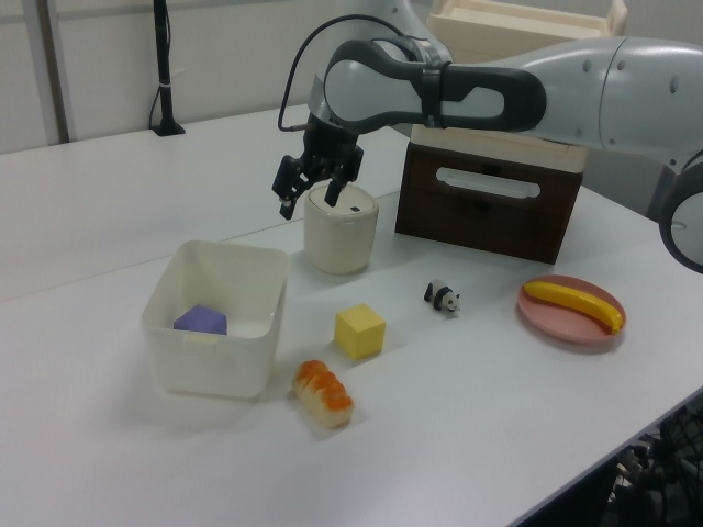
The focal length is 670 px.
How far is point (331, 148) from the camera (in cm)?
91.7
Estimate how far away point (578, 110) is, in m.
0.64
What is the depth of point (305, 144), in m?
0.93
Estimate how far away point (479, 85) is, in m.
0.66
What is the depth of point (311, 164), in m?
0.94
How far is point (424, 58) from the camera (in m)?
0.77
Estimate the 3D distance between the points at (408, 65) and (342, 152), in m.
0.23
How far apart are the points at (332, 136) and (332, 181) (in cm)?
13.9
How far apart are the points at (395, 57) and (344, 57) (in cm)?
5.7
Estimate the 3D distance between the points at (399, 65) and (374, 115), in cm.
6.0
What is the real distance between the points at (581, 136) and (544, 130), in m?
0.04
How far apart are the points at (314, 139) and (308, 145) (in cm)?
1.6
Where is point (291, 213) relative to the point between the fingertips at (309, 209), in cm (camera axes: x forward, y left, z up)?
-4.2, 2.3, -1.0
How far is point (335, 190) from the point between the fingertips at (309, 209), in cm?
5.1
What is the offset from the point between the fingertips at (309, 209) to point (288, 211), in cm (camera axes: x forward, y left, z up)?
-4.4, 2.8, -0.7
